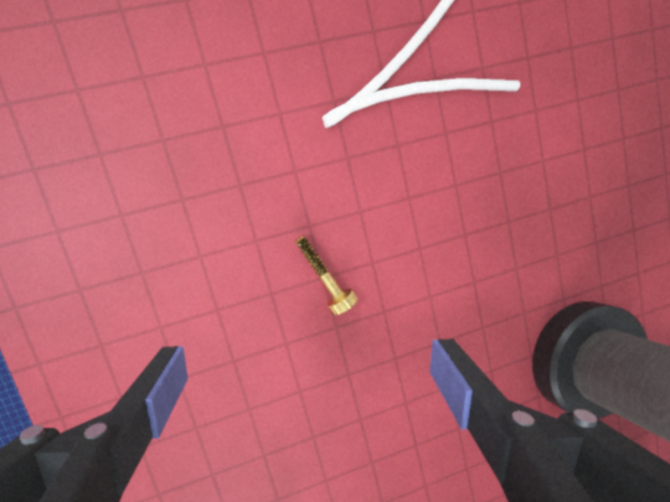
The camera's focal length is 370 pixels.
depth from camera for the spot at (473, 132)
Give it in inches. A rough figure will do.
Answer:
10 in
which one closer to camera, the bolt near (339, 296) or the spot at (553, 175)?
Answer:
the bolt near (339, 296)
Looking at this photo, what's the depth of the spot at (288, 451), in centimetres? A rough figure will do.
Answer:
25 cm
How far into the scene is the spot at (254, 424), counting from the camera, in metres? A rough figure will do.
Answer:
0.24 m
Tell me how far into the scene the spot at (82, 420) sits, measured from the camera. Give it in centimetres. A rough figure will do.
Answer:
21 cm
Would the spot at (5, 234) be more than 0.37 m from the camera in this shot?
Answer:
nope
